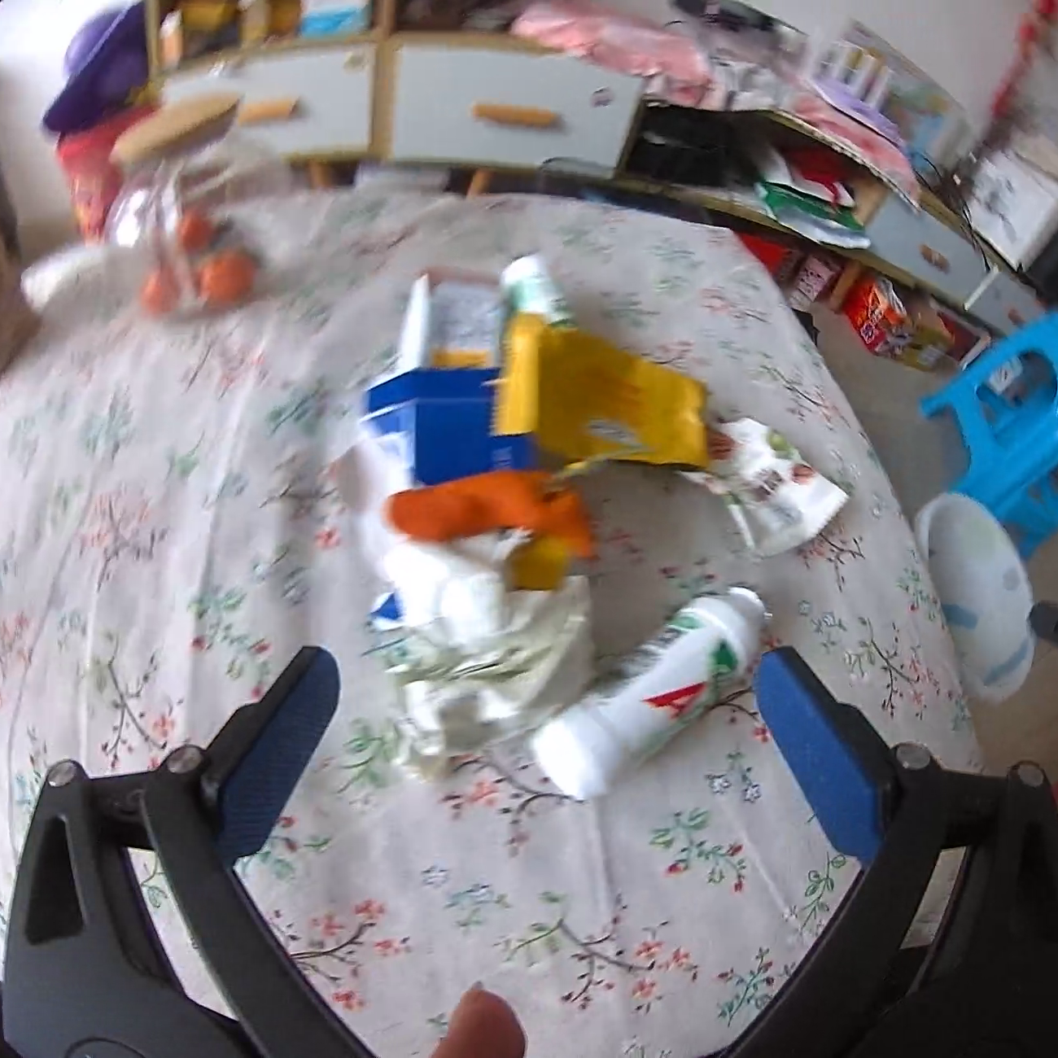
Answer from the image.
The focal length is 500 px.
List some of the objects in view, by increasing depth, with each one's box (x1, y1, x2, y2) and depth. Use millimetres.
1. white plastic bottle: [532, 587, 766, 800], 166 mm
2. orange cloth: [387, 470, 594, 558], 167 mm
3. blue box: [362, 369, 537, 485], 182 mm
4. yellow snack bag: [493, 313, 708, 468], 215 mm
5. white snack wrapper: [685, 418, 848, 556], 249 mm
6. white plastic bottle: [501, 255, 576, 327], 262 mm
7. white drawer cabinet: [390, 44, 642, 170], 527 mm
8. red cardboard box: [736, 232, 802, 286], 913 mm
9. red cardboard box: [842, 274, 910, 356], 929 mm

